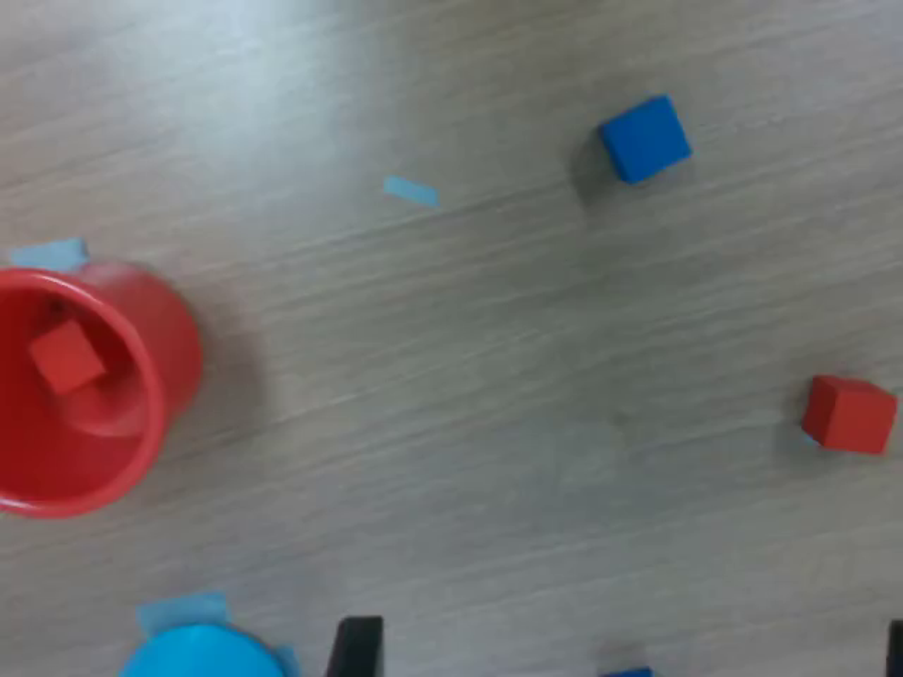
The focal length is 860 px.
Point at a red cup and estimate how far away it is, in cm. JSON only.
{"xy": [102, 358], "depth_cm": 35.5}
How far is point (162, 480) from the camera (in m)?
0.402
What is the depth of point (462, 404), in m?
0.389
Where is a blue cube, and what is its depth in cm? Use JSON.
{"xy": [644, 140], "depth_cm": 33.4}
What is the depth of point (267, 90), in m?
0.360
